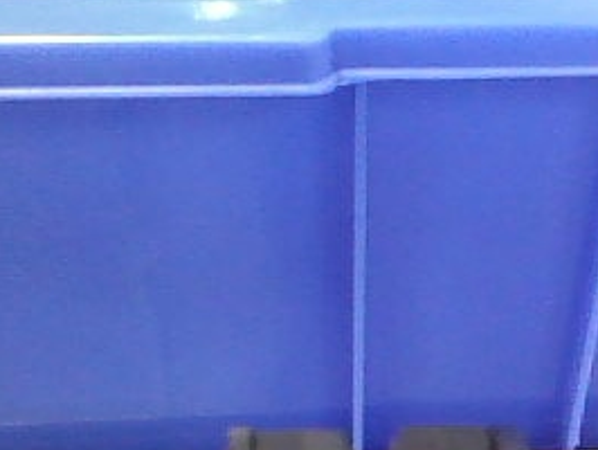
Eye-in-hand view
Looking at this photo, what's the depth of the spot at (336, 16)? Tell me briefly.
24.7cm.
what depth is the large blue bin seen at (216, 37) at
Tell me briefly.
I'd say 24.2cm.
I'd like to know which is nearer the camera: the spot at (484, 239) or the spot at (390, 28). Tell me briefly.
Closer: the spot at (390, 28)
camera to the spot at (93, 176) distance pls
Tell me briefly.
It's about 28.0cm away.
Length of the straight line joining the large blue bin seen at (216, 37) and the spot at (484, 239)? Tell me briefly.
My estimate is 9.6cm.
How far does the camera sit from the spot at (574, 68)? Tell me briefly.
Estimated at 25.0cm.
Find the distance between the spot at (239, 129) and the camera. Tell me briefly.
Around 27.0cm.
